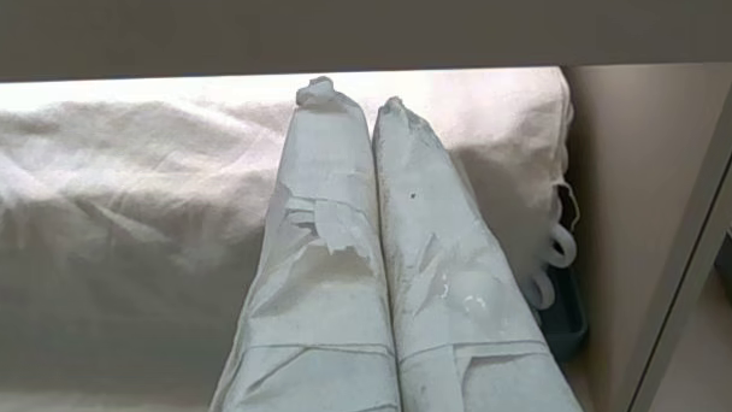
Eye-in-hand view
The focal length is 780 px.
Operator: How far apart, point to point, are the spot at pixel 68,46 and the cloth at 34,227? Use inches.
Robot: 12.3 in
Operator: Can you tell if the spot at pixel 702,131 is more than 10 in away from the camera?
Robot: yes
Operator: please estimate depth for the cloth at 34,227
Use inches.
Robot: 26.4 in
Operator: The spot at pixel 568,59 or the spot at pixel 612,110, which one's closer?
Robot: the spot at pixel 568,59
Operator: Tell me how far into the scene the spot at pixel 647,254 sits, measured from the camera. Use inches.
Robot: 22.9 in
Operator: How far is the spot at pixel 72,355 from where the picture was taken? Use inches.
Robot: 28.2 in
Operator: I want to know how far the spot at pixel 68,46 is from the camera. Use inches.
Robot: 16.0 in
